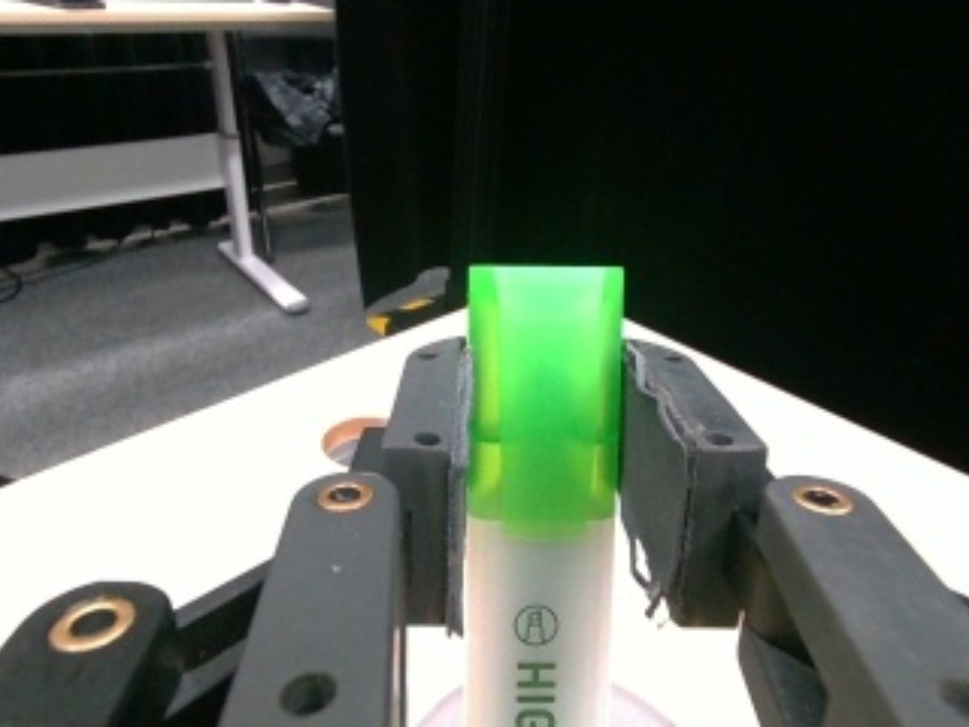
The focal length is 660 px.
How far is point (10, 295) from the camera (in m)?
1.704
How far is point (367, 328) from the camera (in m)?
1.691
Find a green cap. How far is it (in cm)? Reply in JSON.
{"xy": [543, 310], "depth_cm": 9.4}
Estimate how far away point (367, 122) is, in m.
1.434
